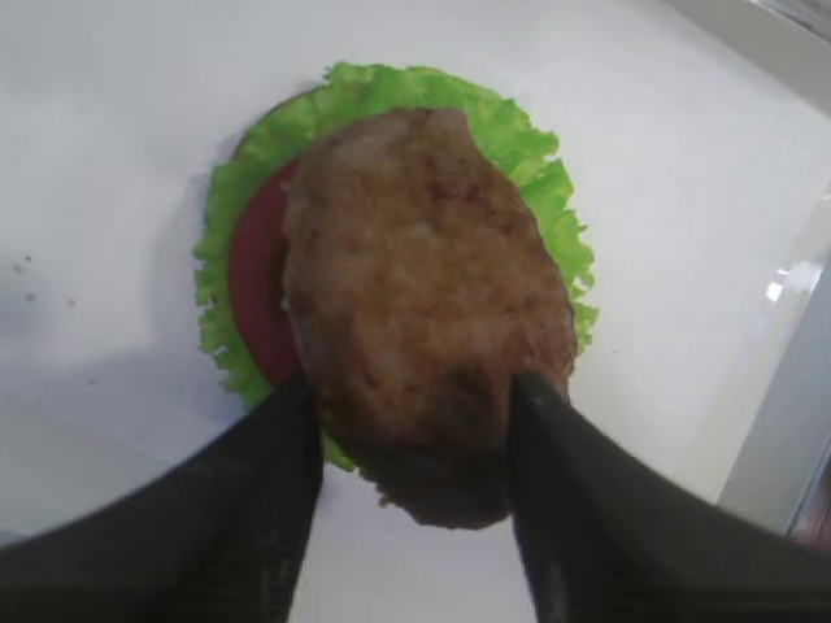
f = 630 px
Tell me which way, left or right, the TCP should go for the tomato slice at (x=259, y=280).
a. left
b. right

a. left

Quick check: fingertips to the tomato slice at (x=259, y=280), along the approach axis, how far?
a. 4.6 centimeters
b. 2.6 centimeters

a. 4.6 centimeters

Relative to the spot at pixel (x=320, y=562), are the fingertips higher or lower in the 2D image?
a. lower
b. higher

b. higher

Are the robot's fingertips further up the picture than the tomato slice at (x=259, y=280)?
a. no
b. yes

a. no

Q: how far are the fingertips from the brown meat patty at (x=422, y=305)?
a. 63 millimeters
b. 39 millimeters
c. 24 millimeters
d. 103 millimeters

c. 24 millimeters

